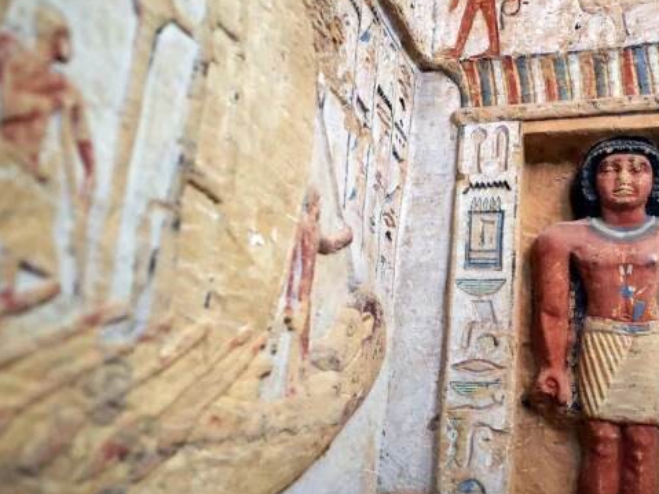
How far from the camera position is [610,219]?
11.0 feet

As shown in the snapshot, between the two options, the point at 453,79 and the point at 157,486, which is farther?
the point at 453,79

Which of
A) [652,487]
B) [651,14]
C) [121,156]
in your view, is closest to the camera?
[121,156]

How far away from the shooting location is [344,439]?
2.91m

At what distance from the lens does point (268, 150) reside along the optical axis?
7.74 feet

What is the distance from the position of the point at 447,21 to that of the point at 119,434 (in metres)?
3.02

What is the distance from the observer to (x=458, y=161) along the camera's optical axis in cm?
364

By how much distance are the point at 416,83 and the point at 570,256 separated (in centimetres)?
122

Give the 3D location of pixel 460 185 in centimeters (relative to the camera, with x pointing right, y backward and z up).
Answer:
(64, -357, 30)

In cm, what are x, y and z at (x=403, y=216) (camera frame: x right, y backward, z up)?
(37, -360, 15)

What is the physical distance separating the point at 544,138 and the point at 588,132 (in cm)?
21

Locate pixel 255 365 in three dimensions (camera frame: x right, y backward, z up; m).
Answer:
(-0.21, -2.24, -0.35)

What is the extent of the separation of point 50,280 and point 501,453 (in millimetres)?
2130

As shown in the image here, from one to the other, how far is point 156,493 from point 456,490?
1.63 m

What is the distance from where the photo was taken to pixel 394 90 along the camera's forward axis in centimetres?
356

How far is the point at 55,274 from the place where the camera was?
1.58 metres

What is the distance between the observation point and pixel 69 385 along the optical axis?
62.4 inches

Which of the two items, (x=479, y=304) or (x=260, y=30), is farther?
(x=479, y=304)

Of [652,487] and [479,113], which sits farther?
[479,113]

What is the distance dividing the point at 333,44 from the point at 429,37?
4.19ft

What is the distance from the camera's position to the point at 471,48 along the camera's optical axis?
3.88 meters

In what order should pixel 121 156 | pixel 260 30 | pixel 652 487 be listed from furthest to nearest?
1. pixel 652 487
2. pixel 260 30
3. pixel 121 156

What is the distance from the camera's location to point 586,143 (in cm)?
360
